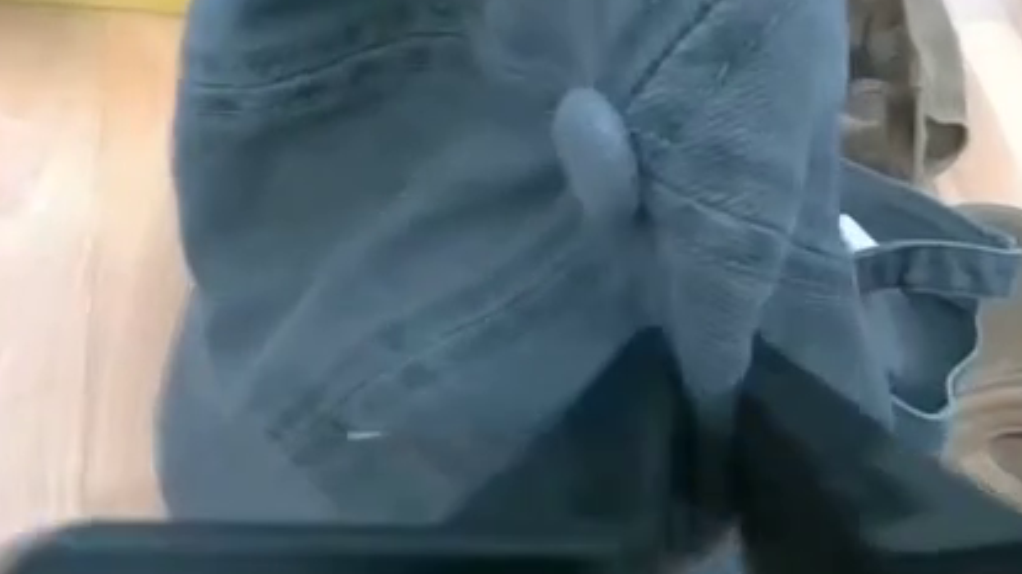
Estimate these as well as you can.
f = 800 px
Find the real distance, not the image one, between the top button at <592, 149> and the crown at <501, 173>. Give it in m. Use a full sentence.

The vector from the top button at <592, 149> to the crown at <501, 173> has a length of 0.027 m.

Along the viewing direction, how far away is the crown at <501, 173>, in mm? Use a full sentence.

The crown at <501, 173> lies at roughly 113 mm from the camera.

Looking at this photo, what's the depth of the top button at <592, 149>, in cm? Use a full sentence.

Along the camera's viewing axis, the top button at <592, 149> is 9.0 cm out.

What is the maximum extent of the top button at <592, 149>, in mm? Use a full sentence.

In the real world, the longest dimension of the top button at <592, 149> is about 17 mm.

